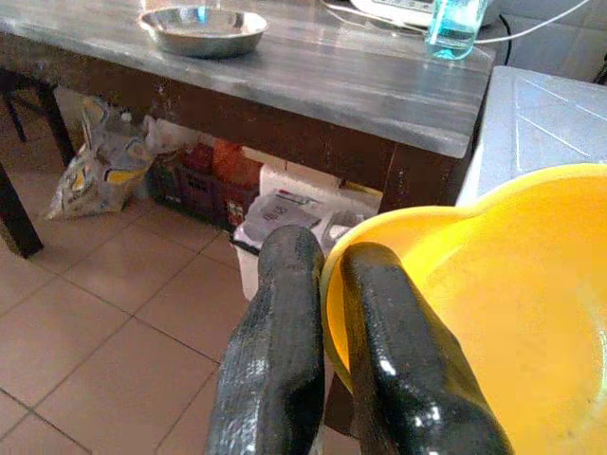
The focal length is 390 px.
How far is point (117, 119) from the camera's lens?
115.2 cm

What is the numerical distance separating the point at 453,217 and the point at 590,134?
36.7 centimetres

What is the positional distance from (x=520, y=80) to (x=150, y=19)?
1.563ft

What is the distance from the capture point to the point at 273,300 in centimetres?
6.9

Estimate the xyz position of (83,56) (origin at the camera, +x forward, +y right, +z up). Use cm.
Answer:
(48.0, -27.9, 21.4)

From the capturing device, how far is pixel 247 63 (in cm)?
43.5

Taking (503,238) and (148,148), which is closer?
(503,238)

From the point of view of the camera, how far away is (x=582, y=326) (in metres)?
0.128

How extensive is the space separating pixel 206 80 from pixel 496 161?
0.970ft

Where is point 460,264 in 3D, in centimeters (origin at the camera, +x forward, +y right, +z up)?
(12.8, 5.1, -1.3)

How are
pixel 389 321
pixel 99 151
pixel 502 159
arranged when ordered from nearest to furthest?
1. pixel 389 321
2. pixel 502 159
3. pixel 99 151

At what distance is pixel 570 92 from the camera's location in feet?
1.583

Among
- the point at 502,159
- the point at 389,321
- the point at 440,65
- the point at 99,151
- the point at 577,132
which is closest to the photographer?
the point at 389,321

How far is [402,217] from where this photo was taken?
101mm

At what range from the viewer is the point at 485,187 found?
0.914ft

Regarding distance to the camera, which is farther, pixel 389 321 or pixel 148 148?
pixel 148 148

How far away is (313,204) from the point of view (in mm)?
976

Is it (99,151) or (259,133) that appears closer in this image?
(259,133)

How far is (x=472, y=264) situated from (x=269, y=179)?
93.9 centimetres

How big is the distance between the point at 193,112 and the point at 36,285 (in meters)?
0.875

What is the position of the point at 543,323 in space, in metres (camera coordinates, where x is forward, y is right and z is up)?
(0.130, 0.080, -0.033)

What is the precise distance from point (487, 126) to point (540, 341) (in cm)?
28.4

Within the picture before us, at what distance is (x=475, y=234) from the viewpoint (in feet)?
0.403
